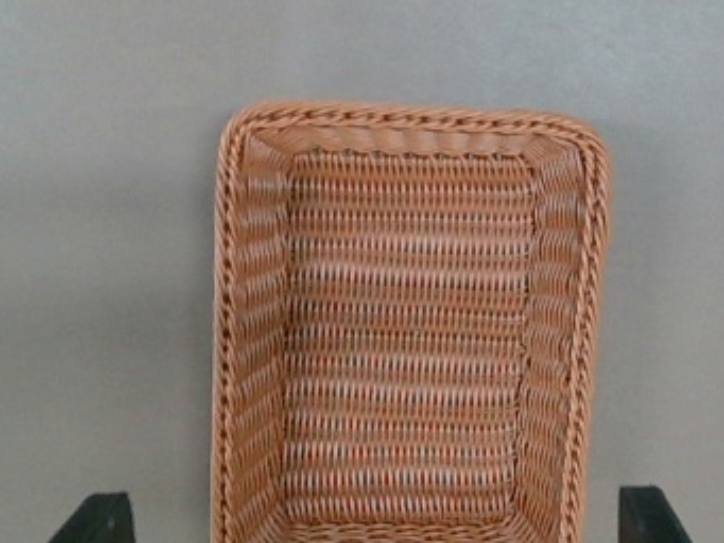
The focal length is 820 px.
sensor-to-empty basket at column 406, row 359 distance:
57.8 cm
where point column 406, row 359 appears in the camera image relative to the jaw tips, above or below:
above
